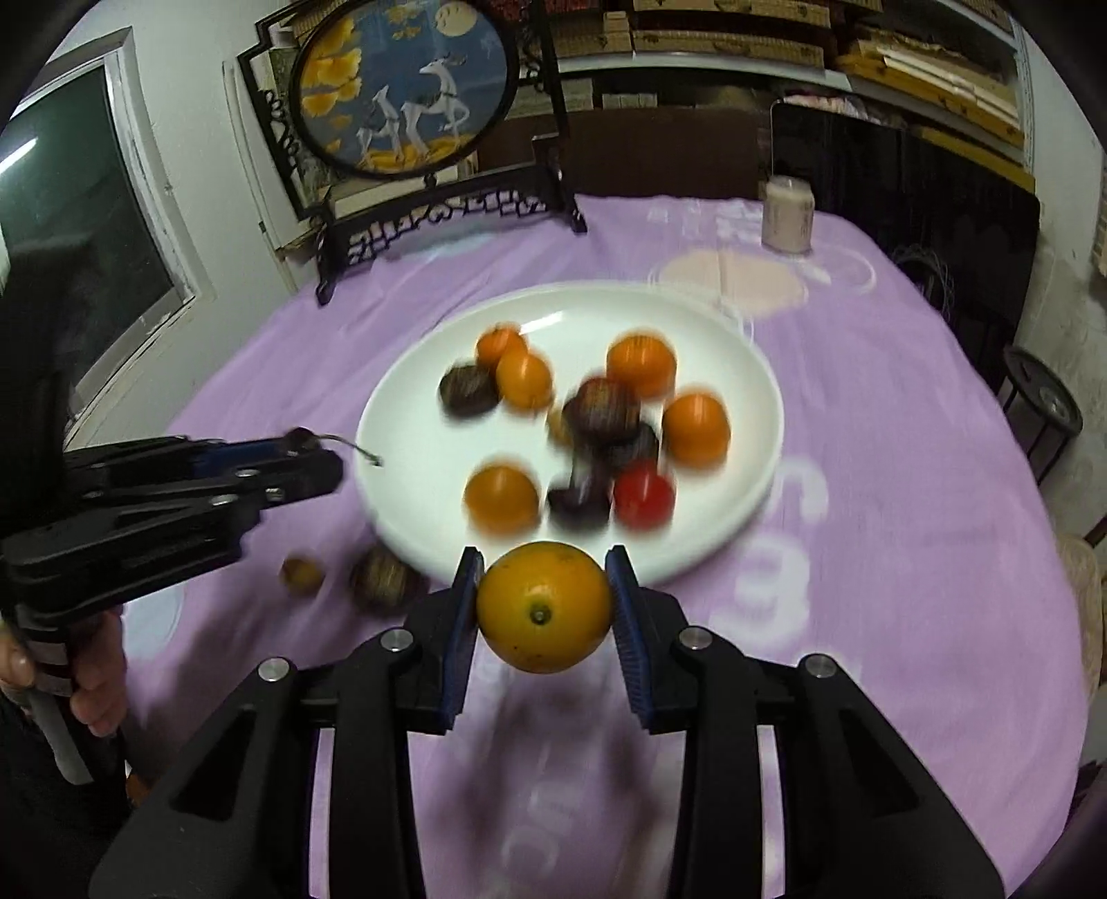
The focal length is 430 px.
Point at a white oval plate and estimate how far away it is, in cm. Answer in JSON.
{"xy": [413, 497], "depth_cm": 23.3}
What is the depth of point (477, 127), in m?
0.442
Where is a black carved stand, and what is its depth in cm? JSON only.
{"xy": [528, 189], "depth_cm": 52.9}
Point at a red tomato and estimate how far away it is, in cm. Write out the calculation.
Location: (643, 491)
Edges: (640, 462), (647, 529)
Span in the image = √((647 − 640)² + (529 − 462)²) = 67 px
True span ≈ 3.1 cm
Depth = focal length × true span / span in the image = 430 × 3.1 / 67 = 19.9 cm
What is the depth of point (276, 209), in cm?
109.3
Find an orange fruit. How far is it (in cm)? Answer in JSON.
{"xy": [544, 600], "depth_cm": 9.4}
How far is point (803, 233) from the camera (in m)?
0.388
